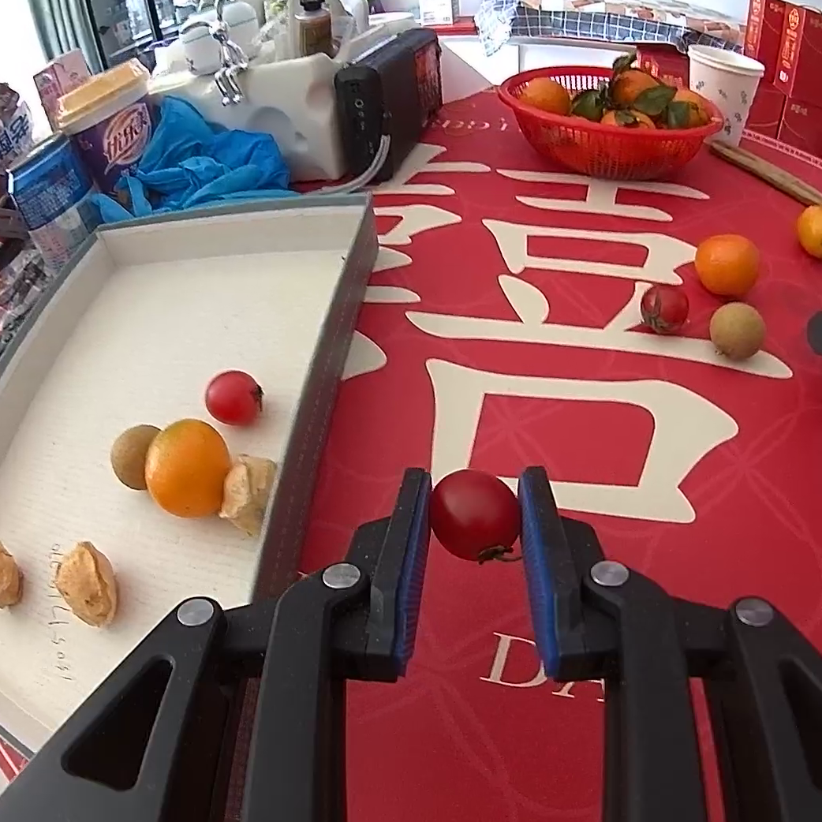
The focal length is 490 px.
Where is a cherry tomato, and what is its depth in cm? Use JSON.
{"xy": [474, 514], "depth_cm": 10.5}
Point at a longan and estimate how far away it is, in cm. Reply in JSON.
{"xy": [133, 455], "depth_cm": 15.0}
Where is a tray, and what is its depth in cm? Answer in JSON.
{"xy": [319, 376], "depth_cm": 17.2}
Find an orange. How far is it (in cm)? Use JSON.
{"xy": [188, 467], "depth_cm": 14.3}
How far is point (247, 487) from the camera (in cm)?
14.1
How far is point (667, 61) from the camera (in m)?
1.128
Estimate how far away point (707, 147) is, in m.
0.356
